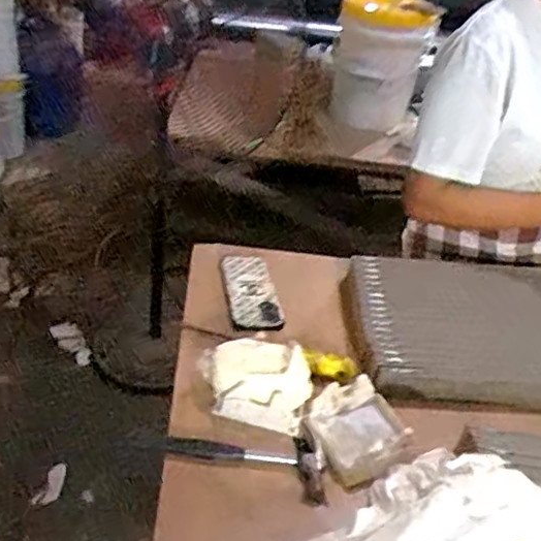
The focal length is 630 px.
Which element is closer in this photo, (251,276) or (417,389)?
(417,389)

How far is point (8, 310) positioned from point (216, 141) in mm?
929

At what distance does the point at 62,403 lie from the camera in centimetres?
188.0

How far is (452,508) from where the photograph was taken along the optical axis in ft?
1.994

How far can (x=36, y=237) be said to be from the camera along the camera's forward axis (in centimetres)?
231.8

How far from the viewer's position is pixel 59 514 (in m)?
1.592

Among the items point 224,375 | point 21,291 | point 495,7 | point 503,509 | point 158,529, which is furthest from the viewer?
point 21,291

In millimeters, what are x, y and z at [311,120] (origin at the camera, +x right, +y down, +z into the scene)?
(127, -471, 2006)

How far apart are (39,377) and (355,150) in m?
1.280

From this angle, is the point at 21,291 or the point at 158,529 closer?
the point at 158,529

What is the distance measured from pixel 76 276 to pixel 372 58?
1237 mm

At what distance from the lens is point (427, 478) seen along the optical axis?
64.8 cm

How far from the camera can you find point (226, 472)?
717mm

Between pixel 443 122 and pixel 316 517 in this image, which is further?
pixel 443 122

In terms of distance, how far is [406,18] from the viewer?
2236mm

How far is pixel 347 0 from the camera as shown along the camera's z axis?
2.287 metres

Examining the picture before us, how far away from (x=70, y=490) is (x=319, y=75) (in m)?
1.424

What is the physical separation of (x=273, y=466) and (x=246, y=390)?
0.093m

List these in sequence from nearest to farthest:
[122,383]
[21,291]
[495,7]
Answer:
[495,7], [122,383], [21,291]

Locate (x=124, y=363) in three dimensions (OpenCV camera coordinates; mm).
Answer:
(-457, 293, 1945)

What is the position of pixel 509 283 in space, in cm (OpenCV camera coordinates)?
(37.9, 2.1, 102.1)

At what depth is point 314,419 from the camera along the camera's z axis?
79.8 centimetres

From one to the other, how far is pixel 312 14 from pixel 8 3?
1186 mm
